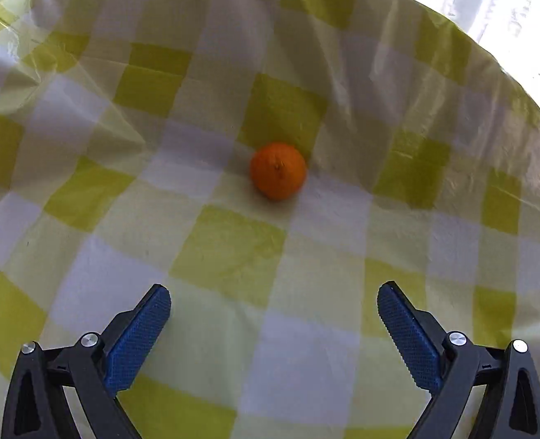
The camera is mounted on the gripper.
[request] Along the camera's viewing axis, how much farther is the surface at (386, 200) than the surface at (223, 42) in centimeters?
[reply] approx. 4.0 cm
[request] how far away is the surface at (403, 311) from the surface at (162, 215)
(in centimeters)
[reply] approx. 14.3 cm
[request] Estimate how far from the lens the surface at (168, 29) is. (in centimeters)
[reply] approx. 14.3 cm
[request] How far does the surface at (168, 29) sit from the surface at (421, 175) in centimeters?
[reply] approx. 23.1 cm
[request] Can you tell how far the surface at (162, 215) is from the camera in centimeters?
[reply] approx. 15.2 cm
[request] Is the separation between the surface at (403, 311) and the camera under 6.1 cm? True or false?
[reply] false
